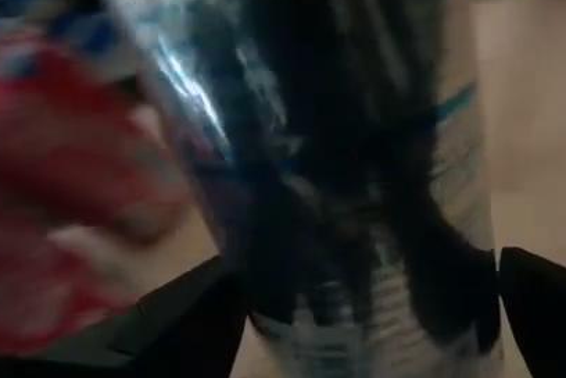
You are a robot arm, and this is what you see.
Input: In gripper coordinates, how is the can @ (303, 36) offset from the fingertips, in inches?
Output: 0.6 to the left, 2.1 up, 1.3 back
